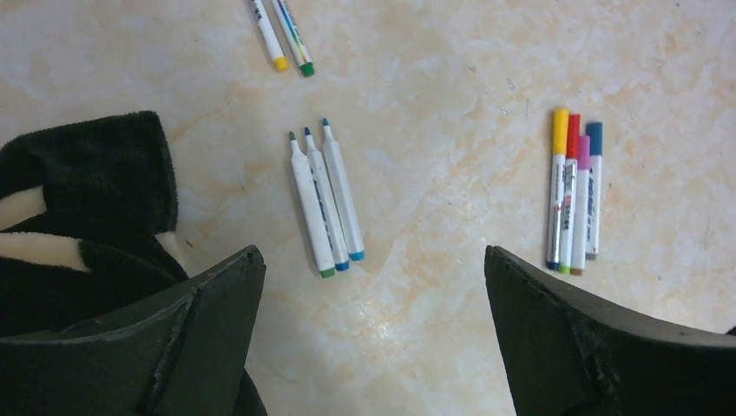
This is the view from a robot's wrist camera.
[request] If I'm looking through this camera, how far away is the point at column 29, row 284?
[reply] approx. 0.17m
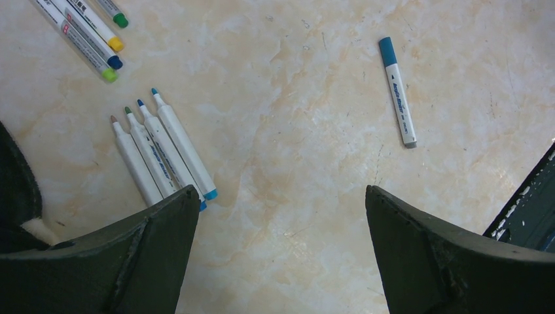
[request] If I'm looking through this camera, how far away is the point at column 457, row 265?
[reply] approx. 0.07m
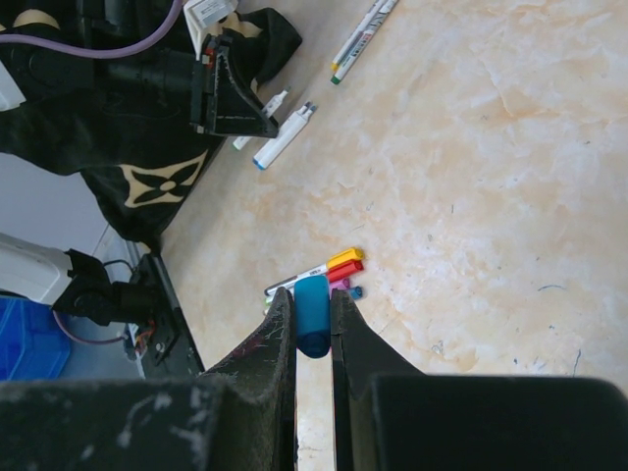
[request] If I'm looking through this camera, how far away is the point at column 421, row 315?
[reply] approx. 0.36m
